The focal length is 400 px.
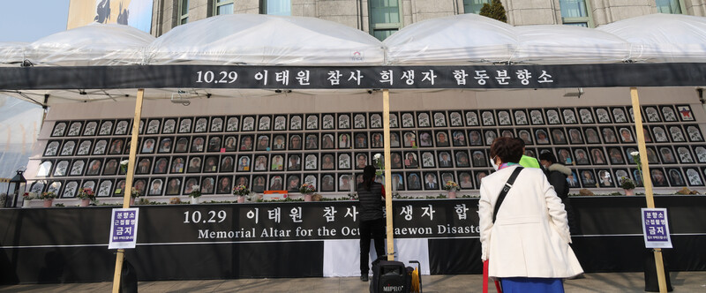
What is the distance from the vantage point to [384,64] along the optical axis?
542 cm

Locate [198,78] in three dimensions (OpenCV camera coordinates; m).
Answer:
(-2.05, -0.89, 5.31)

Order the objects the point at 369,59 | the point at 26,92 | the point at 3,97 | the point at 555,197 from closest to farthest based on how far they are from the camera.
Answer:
the point at 555,197, the point at 369,59, the point at 26,92, the point at 3,97

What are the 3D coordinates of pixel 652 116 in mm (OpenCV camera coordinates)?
(6051, -597, 8094)

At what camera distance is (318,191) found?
24.8 feet

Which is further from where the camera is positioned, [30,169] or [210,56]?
[30,169]

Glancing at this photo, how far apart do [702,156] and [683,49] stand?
3.40 m

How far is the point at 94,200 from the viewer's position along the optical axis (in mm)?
6918

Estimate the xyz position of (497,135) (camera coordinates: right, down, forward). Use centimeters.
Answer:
(287, -22, 796)

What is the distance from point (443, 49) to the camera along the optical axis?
543cm

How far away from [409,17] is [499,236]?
781 centimetres

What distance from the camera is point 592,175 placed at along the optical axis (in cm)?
764

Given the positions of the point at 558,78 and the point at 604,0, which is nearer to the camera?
the point at 558,78

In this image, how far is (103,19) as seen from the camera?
510 inches

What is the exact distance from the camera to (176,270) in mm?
6102

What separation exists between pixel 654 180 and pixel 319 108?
21.6 feet

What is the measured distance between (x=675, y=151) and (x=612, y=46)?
3.85 meters

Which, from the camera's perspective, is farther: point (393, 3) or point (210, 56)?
point (393, 3)

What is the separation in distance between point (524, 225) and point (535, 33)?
13.5 feet

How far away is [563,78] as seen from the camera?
5414 millimetres

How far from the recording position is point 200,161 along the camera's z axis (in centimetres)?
790

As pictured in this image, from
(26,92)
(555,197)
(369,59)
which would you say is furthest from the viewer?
(26,92)

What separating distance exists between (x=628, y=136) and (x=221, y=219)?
25.7ft
